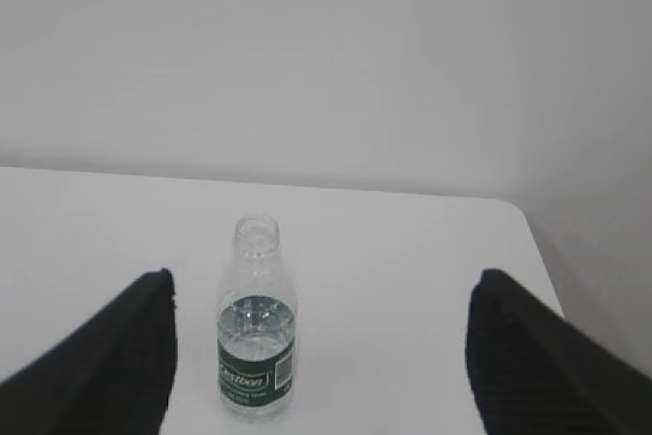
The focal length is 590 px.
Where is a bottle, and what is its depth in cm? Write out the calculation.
Position in the image: (256, 293)
Endpoints: (217, 317), (294, 317)
Apparent span = 294 − 217 = 77 px
Actual span ≈ 5.3 cm
Depth = focal length × actual span / apparent span = 590 × 5.3 / 77 = 40.6 cm
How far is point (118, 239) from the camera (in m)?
0.61
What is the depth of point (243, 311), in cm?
39.4
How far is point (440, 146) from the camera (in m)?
0.69
